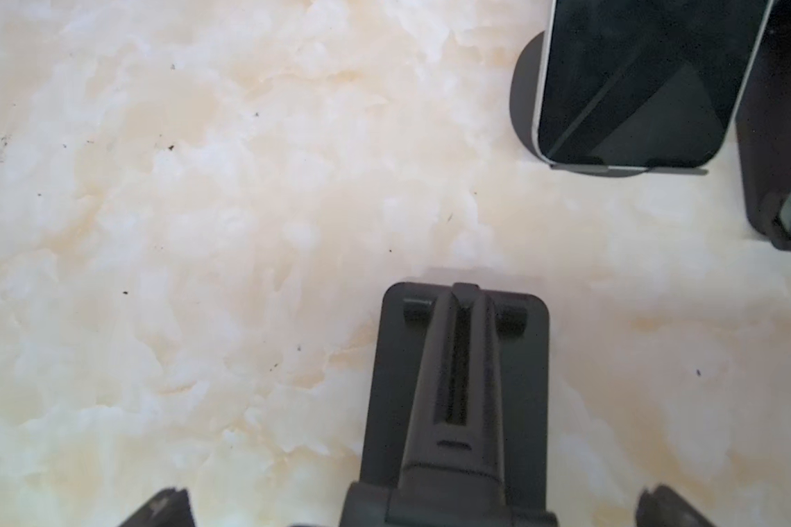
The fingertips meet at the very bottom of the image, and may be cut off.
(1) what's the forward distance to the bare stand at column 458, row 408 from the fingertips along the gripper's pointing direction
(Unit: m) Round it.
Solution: 0.04
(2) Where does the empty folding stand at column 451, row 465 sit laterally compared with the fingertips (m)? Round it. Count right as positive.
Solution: 0.01
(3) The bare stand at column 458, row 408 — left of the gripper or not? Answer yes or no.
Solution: No
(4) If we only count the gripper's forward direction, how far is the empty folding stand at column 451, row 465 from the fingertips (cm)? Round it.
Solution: 2
